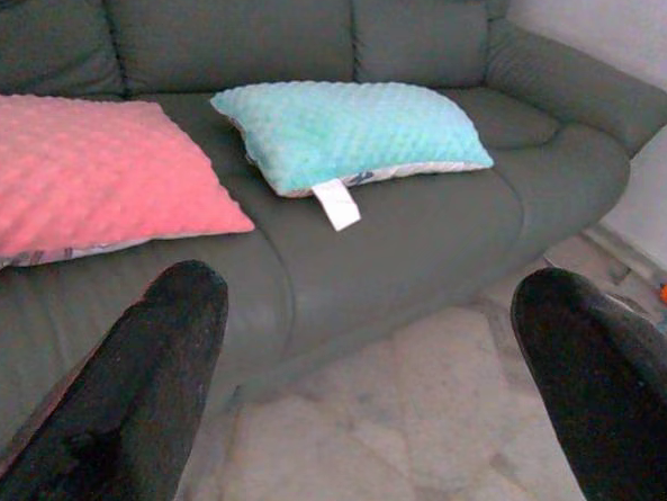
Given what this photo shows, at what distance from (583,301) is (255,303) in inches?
18.12

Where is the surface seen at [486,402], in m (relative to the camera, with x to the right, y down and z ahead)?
(0.342, 0.340, 1.016)

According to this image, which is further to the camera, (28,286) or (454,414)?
(454,414)

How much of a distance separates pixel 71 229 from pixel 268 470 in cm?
55.3

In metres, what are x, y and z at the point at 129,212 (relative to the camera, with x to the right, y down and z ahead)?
(-0.191, -0.036, 0.435)

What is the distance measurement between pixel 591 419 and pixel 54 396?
0.079m

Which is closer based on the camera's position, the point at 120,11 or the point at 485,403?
the point at 120,11

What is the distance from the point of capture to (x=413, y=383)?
3.259 ft

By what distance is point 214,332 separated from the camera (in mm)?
92

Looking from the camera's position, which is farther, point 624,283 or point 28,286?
point 624,283

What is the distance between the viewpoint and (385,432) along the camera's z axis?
884 millimetres

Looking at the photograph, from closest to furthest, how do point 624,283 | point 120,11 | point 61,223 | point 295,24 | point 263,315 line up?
point 61,223, point 263,315, point 120,11, point 295,24, point 624,283

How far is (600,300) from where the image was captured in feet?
0.266

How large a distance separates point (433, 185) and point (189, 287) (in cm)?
70.2

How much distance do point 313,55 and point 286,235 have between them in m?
0.564

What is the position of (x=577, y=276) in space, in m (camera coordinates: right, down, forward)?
(0.047, 0.005, 0.088)

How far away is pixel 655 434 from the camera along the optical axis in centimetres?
6.0

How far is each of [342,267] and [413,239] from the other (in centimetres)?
13.8

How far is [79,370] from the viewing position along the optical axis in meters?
0.066

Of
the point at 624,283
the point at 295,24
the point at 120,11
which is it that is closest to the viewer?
the point at 120,11

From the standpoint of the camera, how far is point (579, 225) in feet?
3.495

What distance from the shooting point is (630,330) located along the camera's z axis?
72mm

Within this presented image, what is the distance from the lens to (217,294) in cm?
9.5
